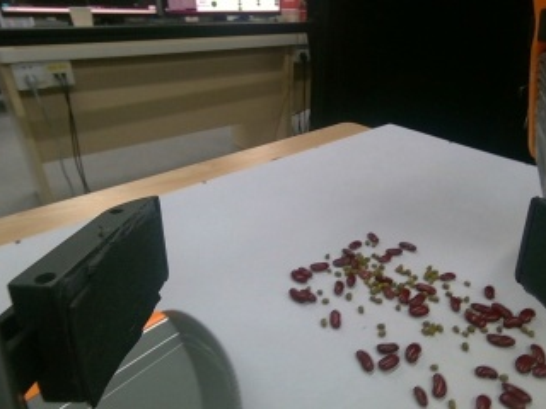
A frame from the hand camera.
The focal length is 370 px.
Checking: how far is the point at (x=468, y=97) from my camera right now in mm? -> 926 mm
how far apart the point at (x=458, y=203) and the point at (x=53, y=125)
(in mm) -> 1425 mm
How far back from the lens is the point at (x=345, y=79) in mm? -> 1385 mm
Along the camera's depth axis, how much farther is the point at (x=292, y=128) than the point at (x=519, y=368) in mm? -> 1759 mm
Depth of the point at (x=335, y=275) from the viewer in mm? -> 316 mm
